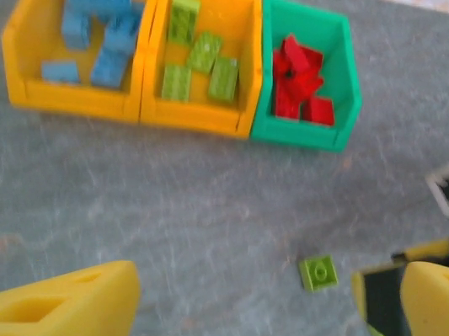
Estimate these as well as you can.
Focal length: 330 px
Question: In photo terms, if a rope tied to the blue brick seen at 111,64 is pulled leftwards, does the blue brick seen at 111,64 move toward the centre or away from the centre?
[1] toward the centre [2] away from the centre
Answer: 2

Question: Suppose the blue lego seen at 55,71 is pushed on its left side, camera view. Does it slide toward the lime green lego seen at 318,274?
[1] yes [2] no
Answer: 1

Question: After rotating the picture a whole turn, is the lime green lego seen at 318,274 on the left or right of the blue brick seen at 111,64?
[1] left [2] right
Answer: 2

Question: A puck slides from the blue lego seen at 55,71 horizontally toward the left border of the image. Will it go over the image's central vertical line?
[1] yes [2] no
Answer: 2

